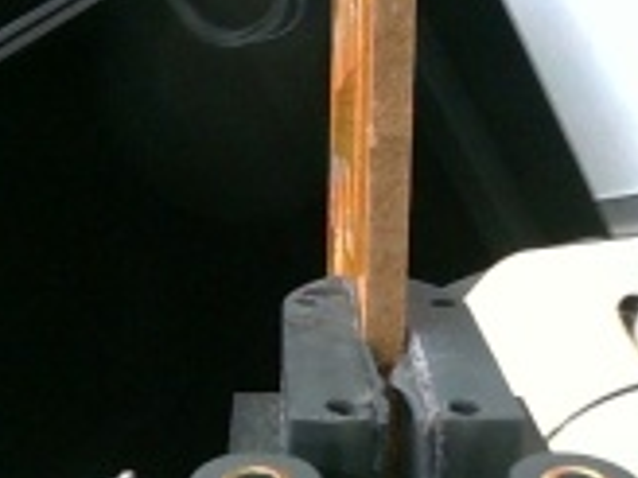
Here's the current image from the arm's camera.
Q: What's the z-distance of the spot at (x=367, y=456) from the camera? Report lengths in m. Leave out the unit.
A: 0.08
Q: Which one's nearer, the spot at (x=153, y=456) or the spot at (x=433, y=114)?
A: spot at (x=153, y=456)
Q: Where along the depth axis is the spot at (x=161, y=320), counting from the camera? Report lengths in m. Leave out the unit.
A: 1.45
